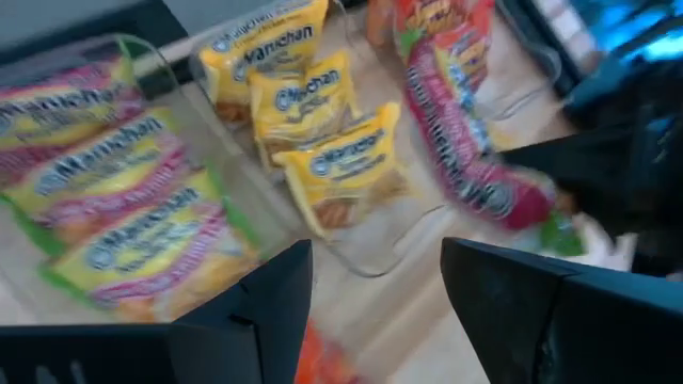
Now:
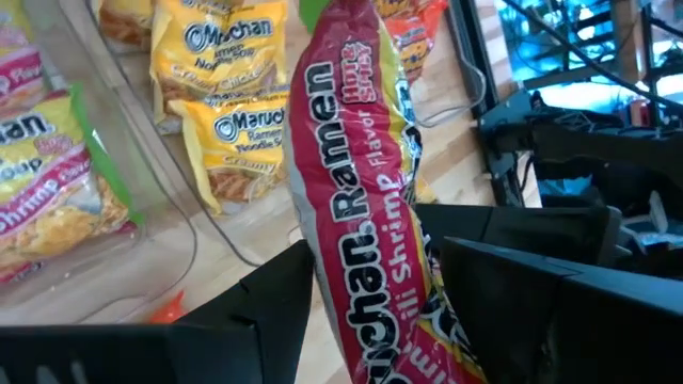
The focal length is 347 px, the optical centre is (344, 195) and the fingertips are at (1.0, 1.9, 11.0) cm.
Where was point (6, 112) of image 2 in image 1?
[171, 189]
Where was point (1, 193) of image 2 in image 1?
[176, 248]
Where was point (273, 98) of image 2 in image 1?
[353, 132]
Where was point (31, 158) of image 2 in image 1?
[190, 219]
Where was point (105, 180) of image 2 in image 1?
[239, 229]
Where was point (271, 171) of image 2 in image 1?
[366, 193]
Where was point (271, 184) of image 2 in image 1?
[369, 205]
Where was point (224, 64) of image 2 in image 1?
[308, 115]
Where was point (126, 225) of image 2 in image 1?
[260, 263]
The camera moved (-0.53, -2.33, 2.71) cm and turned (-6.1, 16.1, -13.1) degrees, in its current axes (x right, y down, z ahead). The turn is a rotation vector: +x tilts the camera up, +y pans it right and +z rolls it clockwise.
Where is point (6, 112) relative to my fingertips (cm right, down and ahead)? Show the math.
Same point in image 1: (171, 189)
Lens distortion: small, but the point shifts too little to triangulate reliably
Depth: about 20.7 cm
Right of the camera: about -20.4 cm
Down from the camera: about -5.0 cm
From the fingertips = (right, down, depth) - fingertips = (-20.4, -5.0, 20.7) - (1.0, 1.9, 11.0) = (-21.4, -6.9, 9.7) cm
Between the fingers? no
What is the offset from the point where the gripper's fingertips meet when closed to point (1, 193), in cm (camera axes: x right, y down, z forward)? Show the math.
Same point in image 1: (176, 248)
Lens distortion: small
Without the rotation = (176, 248) rotated by (6.1, -16.1, 13.1) degrees = (29, 158)
Parallax in y = 158 - 193 = -35 px
Pixels from centre = 158 - 195 = -37 px
Depth = (focal length * move down - pixels from centre * move ahead) / parallax = (347 * (-2.33) - (-37) * 2.71) / (-35) = (-808.51 - (-100.27)) / (-35) = -708.24 / (-35) = 20.2 cm
Right of the camera: about -20.3 cm
Down from the camera: about -0.1 cm
From the fingertips = (right, down, depth) - fingertips = (-20.3, -0.1, 20.2) - (1.0, 1.9, 11.0) = (-21.3, -2.0, 9.2) cm
Between the fingers? no
